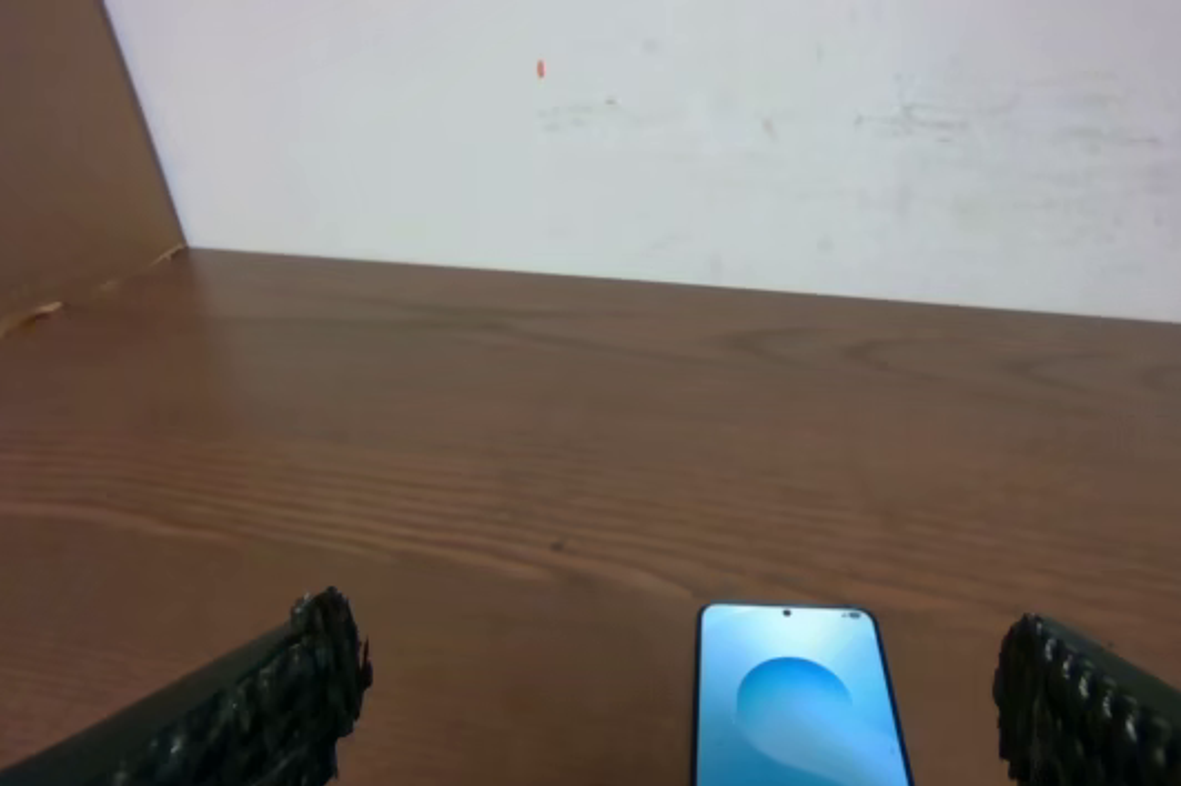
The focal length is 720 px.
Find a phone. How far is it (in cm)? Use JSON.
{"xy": [795, 702], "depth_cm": 26.6}
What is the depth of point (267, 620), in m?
0.30
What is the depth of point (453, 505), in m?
0.37
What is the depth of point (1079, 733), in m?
0.08
